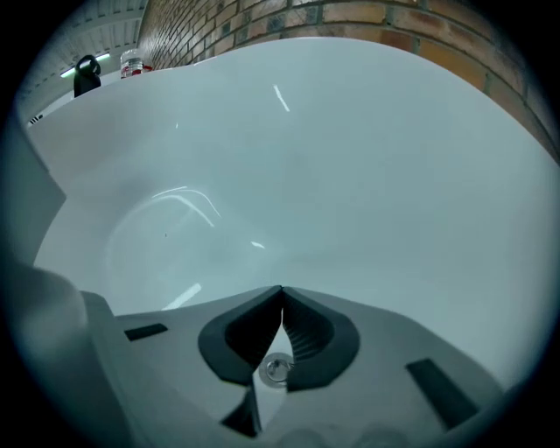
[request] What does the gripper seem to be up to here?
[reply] Unclear, maybe reaching into a white tub
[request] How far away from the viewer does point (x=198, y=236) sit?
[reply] ~31.1 centimetres
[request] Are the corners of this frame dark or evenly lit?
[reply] Dark, from fisheye vignetting
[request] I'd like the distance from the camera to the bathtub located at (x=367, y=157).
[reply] ~14.1 centimetres
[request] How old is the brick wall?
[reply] Can't tell the brick wall's age from a photo.
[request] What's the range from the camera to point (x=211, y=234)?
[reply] ~31.0 centimetres
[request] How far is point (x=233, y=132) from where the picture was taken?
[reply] ~25.0 centimetres
